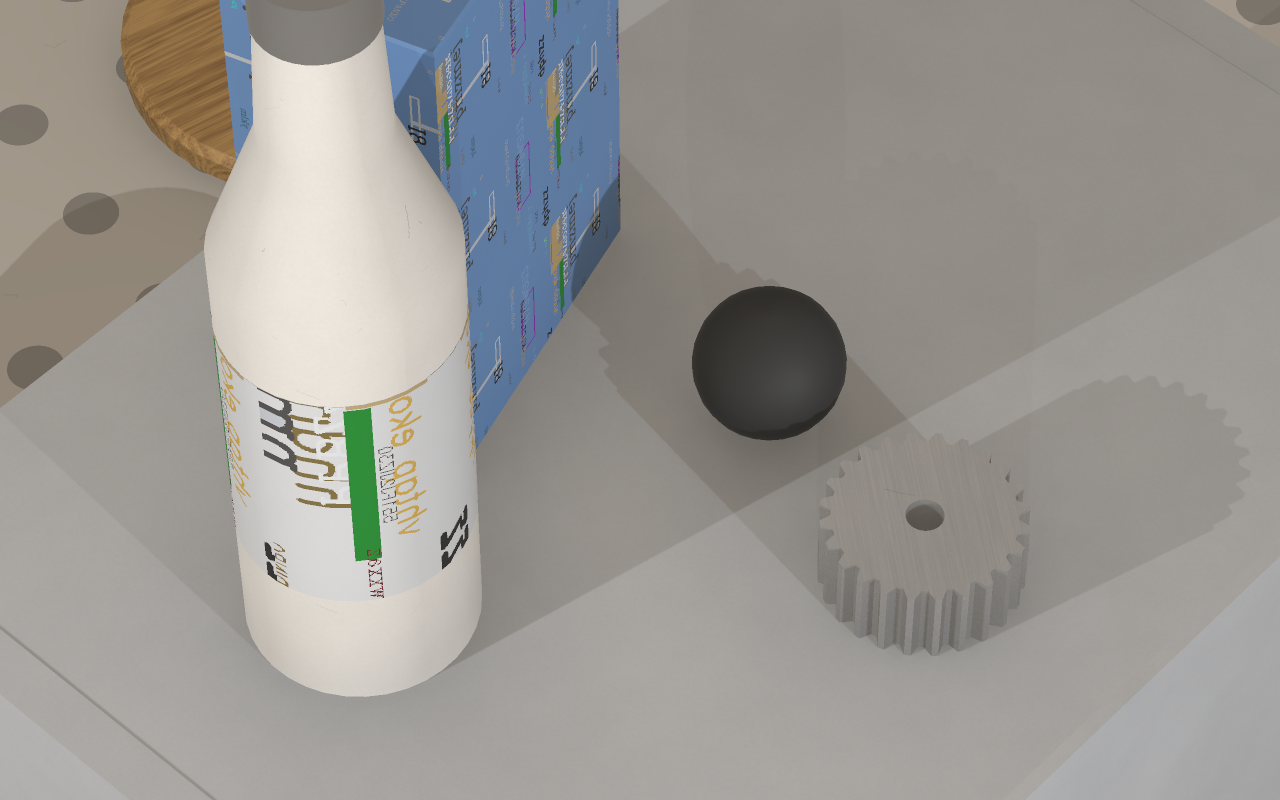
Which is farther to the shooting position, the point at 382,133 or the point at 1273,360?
the point at 1273,360

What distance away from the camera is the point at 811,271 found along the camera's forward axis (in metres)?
1.273

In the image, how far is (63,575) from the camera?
1211 mm

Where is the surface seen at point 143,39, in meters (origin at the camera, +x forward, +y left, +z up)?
(1.696, 0.176, 0.128)

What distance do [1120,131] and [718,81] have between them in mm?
111

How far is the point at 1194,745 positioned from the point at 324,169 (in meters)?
0.319

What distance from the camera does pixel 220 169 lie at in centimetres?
166.5

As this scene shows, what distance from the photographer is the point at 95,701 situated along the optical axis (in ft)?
3.892

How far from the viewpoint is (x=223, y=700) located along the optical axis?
1186 mm

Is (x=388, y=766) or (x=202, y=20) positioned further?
(x=202, y=20)

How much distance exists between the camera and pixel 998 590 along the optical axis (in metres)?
1.188

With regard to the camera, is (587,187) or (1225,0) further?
(1225,0)

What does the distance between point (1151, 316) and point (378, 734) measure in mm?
241

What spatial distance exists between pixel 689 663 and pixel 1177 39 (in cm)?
25.3

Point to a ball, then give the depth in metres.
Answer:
[769, 363], 1.208 metres

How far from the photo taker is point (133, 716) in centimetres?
118.3

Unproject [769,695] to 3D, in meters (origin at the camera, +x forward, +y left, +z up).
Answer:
(1.187, -0.032, -0.073)

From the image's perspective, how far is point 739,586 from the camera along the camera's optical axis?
3.963 feet
